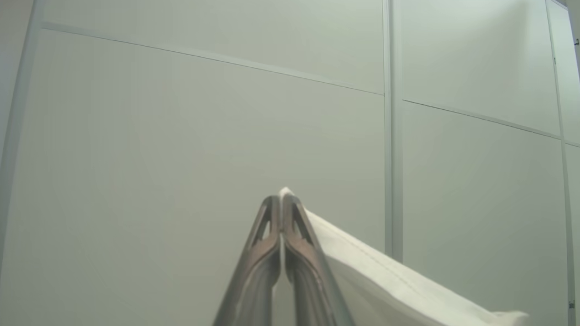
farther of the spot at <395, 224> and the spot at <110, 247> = the spot at <395, 224>
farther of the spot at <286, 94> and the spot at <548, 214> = the spot at <548, 214>
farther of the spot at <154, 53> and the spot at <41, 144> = the spot at <154, 53>
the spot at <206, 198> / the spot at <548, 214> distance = 107.3 centimetres
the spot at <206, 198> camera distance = 52.3 centimetres
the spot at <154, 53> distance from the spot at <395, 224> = 64.7 centimetres
